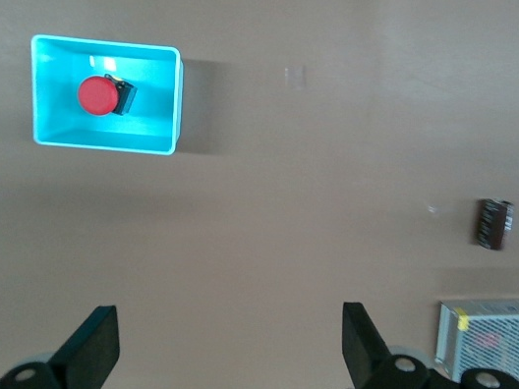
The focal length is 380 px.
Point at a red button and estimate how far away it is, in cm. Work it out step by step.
Pixel: (97, 91)
Edges: (80, 86), (116, 104)
Span in the image = √((116 - 80)² + (104 - 86)²) = 40 px
True span ≈ 3.8 cm
Depth = focal length · true span / span in the image = 380 · 3.8 / 40 = 36.1 cm
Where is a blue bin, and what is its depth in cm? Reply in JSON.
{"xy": [64, 61], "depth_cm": 42.2}
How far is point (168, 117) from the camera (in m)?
0.456
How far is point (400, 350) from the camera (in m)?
0.521
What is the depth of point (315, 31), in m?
0.442
